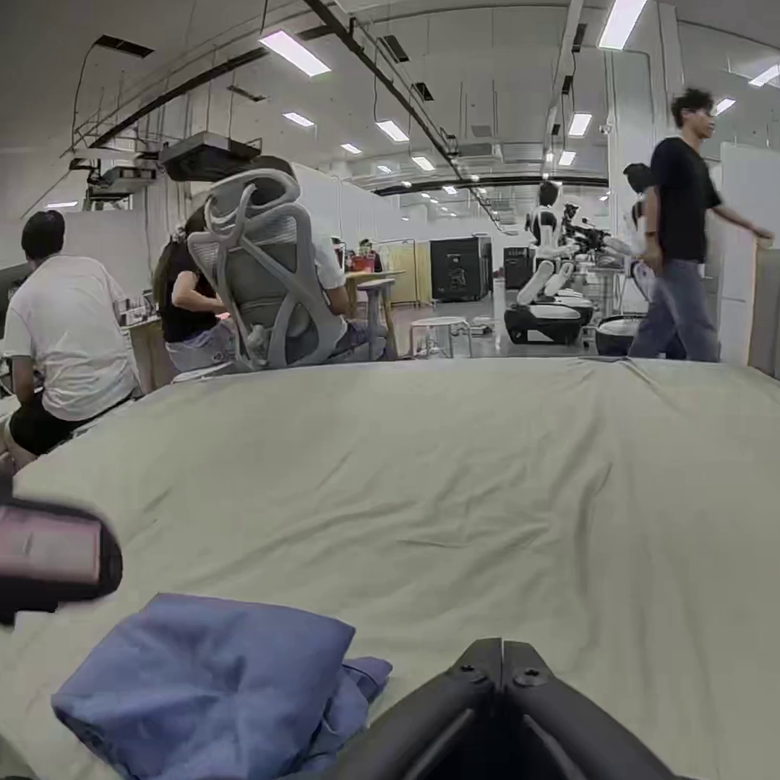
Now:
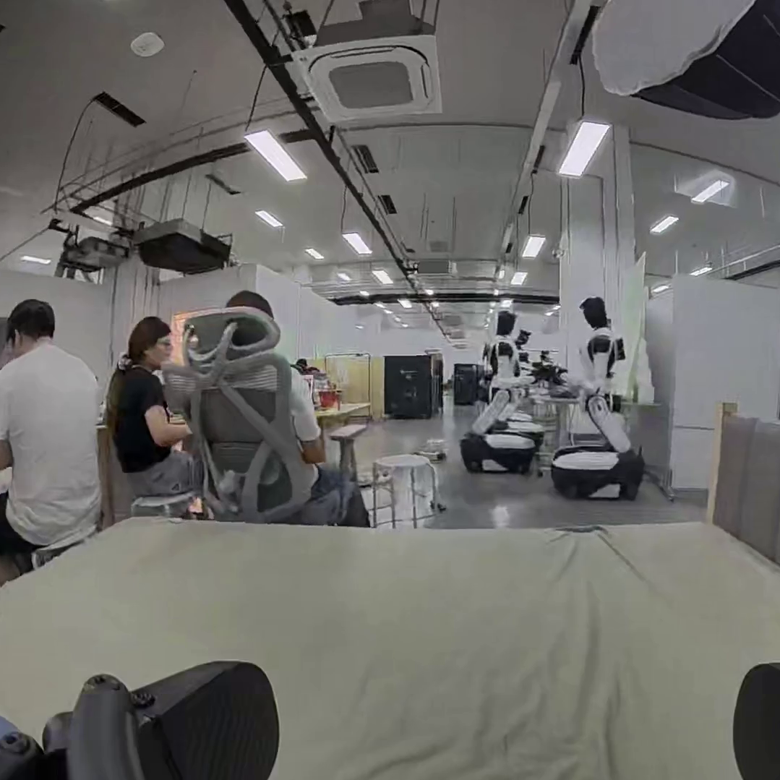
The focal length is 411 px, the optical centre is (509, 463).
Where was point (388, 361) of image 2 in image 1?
[434, 246]
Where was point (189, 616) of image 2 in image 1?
[200, 435]
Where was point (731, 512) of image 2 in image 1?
[765, 350]
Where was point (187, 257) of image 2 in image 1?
[217, 166]
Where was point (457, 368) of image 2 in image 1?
[508, 252]
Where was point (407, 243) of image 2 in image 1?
[447, 130]
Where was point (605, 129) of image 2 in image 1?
[643, 2]
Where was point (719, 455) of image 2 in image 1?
[754, 293]
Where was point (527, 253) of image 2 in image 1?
[574, 132]
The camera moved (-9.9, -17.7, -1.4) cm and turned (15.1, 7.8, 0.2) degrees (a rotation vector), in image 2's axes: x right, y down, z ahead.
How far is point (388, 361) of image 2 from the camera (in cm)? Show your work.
Same point in image 1: (434, 246)
Lens distortion: too large to triangulate
Estimated depth ≈ 706.0 cm
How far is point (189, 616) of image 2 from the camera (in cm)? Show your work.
Same point in image 1: (200, 435)
Lens distortion: too large to triangulate
Estimated depth ≈ 59.3 cm
